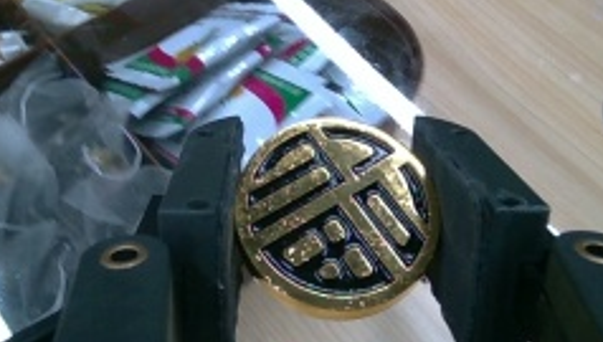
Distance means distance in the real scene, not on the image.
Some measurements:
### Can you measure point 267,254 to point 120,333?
3.3 cm

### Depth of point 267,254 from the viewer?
8.7 cm

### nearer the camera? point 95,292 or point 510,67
point 95,292

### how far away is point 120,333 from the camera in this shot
5.6 cm

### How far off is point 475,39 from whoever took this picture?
33.5 cm

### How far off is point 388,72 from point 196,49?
8.7 cm

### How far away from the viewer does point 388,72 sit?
24.7 cm

